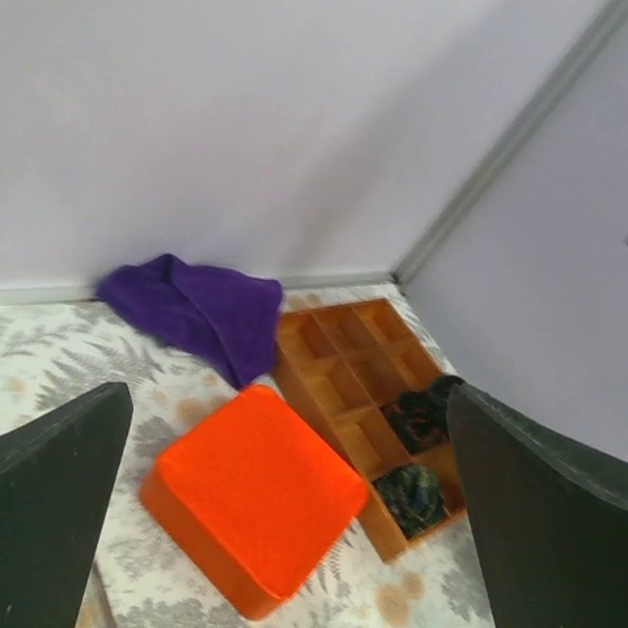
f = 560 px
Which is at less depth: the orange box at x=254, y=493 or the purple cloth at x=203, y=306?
The orange box
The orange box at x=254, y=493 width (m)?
About 0.179 m
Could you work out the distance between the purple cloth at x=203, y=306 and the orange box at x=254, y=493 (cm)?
About 26.9 cm
